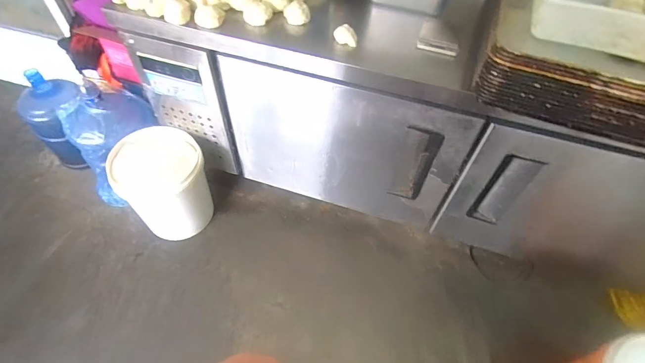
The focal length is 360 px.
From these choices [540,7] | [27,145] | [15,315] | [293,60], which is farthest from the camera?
[27,145]

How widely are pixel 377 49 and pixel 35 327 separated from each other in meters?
1.459

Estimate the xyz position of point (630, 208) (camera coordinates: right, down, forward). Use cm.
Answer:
(133.8, 11.9, 156.6)

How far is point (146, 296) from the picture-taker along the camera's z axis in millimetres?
1310

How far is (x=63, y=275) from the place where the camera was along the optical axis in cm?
132.3

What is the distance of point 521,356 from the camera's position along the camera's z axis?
1.290m

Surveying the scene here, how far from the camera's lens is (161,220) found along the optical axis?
1369 mm

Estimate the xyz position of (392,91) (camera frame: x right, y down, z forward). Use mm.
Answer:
(181, -230, 925)

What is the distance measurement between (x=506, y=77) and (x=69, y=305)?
151.5 centimetres

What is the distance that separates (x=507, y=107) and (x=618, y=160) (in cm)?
112.7

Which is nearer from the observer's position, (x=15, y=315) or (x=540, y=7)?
(x=540, y=7)

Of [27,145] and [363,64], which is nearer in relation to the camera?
[363,64]

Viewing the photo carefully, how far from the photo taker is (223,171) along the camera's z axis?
141.7 cm

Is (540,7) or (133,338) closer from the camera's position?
(540,7)

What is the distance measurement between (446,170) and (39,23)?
2.014m

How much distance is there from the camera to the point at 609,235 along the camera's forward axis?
173.3 centimetres

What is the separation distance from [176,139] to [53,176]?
26.09 inches

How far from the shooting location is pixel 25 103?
1.405 meters

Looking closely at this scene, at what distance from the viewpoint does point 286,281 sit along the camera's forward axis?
135.6 centimetres

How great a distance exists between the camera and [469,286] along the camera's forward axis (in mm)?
1366

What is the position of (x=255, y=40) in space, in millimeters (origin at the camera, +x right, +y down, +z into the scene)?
(-184, -388, 990)

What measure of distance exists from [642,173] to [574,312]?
61.7 cm

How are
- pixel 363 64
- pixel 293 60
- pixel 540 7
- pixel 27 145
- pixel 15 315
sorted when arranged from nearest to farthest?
pixel 540 7 → pixel 293 60 → pixel 363 64 → pixel 15 315 → pixel 27 145
